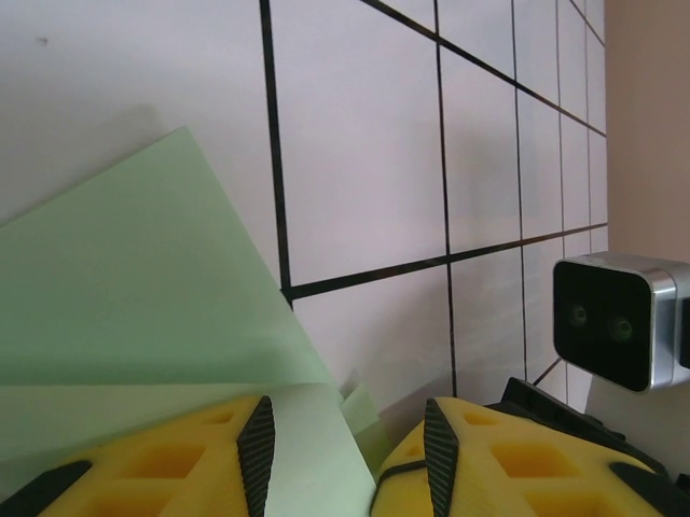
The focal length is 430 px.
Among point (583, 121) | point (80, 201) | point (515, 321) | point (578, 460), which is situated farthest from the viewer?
point (583, 121)

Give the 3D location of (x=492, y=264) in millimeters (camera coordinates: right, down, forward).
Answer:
(83, 2, 238)

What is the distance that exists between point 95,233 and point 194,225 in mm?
22

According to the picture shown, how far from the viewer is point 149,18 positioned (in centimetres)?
9.4

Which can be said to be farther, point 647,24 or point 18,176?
point 647,24

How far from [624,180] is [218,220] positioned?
58.3cm

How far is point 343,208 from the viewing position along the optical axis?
0.14 m

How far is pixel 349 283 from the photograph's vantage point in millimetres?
147

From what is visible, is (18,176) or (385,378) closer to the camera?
(18,176)

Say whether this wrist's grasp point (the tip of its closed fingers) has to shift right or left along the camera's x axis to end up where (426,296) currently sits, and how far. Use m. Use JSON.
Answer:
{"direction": "right", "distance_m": 0.035}

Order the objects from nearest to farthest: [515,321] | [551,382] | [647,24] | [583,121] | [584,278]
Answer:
[584,278]
[515,321]
[551,382]
[583,121]
[647,24]

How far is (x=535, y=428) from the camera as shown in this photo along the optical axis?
0.07 meters

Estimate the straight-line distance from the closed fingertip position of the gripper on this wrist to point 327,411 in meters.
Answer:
0.05

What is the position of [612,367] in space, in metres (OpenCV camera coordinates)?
(0.094, 0.037, 0.147)

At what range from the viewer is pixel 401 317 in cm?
17.0

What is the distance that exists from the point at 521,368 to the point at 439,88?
0.603ft

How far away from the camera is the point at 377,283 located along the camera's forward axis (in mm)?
158

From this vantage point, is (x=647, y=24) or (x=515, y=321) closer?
(x=515, y=321)

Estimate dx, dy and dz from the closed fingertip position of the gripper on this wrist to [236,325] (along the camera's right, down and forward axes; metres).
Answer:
(-0.029, -0.017, 0.018)

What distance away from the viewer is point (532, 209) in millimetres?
289

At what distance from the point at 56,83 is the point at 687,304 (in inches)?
6.86

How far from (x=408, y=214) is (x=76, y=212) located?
0.394ft

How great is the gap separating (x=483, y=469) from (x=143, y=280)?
77 millimetres

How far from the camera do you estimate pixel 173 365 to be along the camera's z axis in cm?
9.9

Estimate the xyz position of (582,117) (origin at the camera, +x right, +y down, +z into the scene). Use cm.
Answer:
(22.7, -13.5, 40.0)

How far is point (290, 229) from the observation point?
0.13 metres

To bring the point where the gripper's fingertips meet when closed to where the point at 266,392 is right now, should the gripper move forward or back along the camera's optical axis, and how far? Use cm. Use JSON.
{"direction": "forward", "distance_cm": 2.4}
